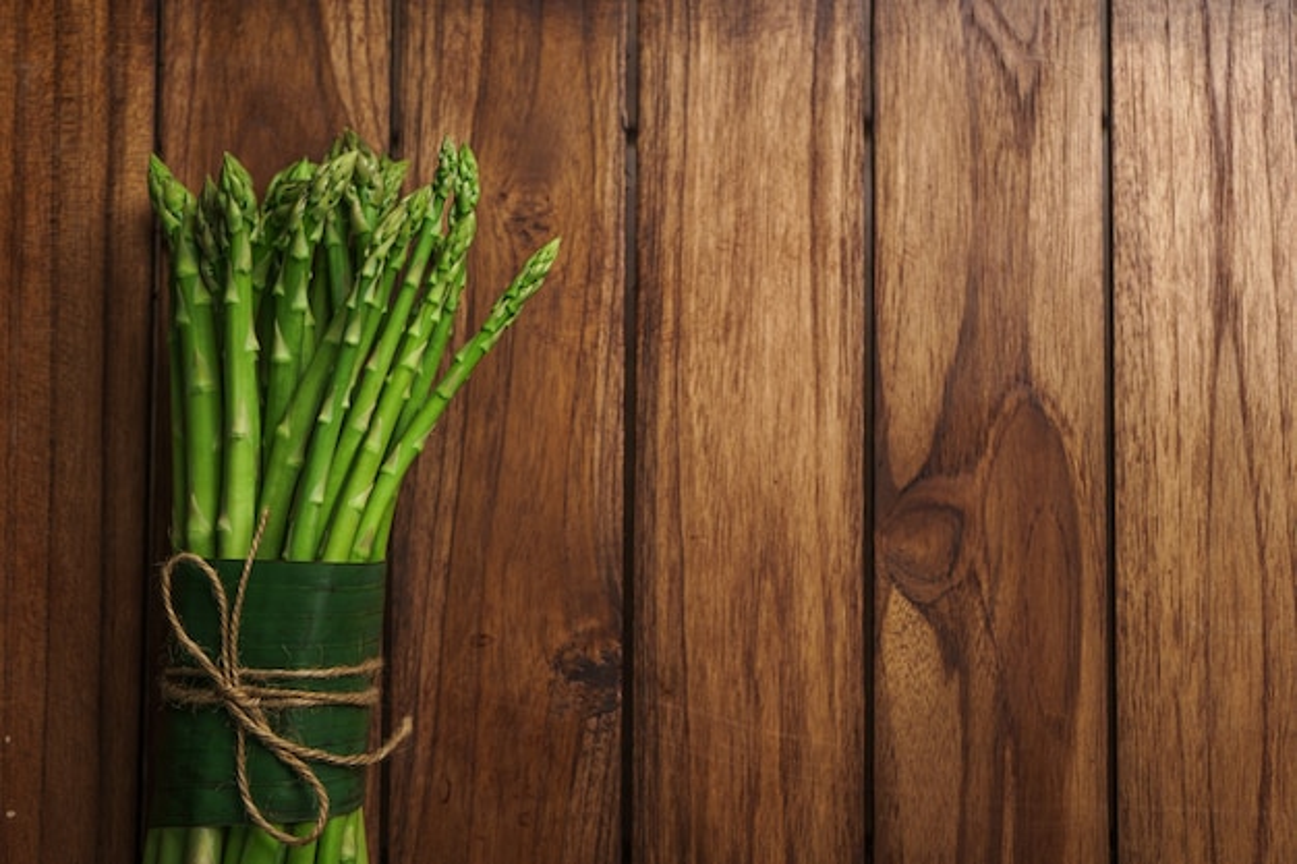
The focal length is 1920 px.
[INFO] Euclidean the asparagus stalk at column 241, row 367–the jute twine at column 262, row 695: 11 centimeters
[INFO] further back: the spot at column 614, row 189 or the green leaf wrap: The spot at column 614, row 189
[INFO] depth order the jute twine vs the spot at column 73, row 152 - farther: The spot at column 73, row 152
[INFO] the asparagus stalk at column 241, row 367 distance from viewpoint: 65 centimeters
